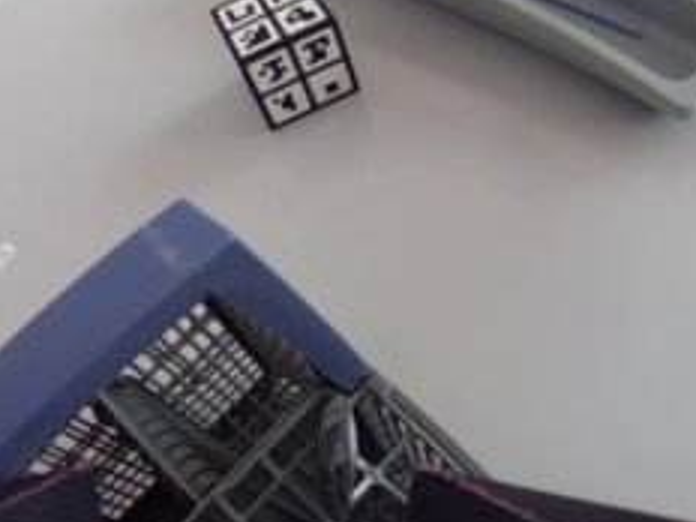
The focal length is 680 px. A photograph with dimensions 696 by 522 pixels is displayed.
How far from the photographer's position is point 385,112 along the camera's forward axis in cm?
39.6

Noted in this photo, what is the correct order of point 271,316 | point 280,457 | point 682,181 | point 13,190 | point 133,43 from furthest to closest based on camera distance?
point 133,43, point 13,190, point 682,181, point 280,457, point 271,316

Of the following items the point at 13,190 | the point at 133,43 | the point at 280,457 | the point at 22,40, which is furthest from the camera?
the point at 22,40

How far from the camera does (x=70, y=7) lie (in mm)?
543

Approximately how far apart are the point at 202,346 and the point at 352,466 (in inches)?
4.34

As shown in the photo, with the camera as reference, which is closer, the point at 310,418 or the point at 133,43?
the point at 310,418

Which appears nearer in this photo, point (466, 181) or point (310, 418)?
point (310, 418)

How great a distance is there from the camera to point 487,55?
1.315 ft

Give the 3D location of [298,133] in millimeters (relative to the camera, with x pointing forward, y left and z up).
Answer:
(402, 28, 76)

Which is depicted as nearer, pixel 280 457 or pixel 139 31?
pixel 280 457

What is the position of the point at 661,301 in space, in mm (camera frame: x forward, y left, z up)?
(305, -152, -17)

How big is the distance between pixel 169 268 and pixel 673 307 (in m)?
0.267

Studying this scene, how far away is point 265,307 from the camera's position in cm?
13.6

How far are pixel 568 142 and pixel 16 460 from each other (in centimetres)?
32.8

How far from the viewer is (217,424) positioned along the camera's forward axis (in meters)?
0.303

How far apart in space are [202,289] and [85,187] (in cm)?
34.3

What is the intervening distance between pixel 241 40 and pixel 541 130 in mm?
174

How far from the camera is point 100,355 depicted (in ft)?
0.349

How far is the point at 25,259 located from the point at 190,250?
34.2cm

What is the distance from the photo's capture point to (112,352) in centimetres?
10.8

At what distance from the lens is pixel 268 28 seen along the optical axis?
0.365m

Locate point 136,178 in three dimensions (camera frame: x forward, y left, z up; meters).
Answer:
(0.415, 0.133, 0.054)

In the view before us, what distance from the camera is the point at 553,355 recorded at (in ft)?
1.000
